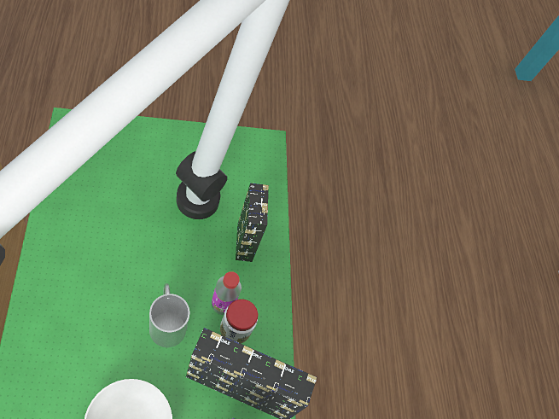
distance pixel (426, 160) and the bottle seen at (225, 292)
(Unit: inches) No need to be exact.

~70 in

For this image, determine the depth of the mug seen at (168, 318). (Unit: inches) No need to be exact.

44 in, roughly.

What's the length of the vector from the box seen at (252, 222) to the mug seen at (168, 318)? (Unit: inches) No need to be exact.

They're about 10 in apart.

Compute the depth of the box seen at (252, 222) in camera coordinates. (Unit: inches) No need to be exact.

The depth is 42 in.

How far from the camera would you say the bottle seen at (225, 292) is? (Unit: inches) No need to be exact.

Close to 41 in.

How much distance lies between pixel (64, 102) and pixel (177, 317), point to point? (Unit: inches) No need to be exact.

Close to 63 in.

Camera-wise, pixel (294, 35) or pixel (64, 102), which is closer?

Pixel (64, 102), it seems.

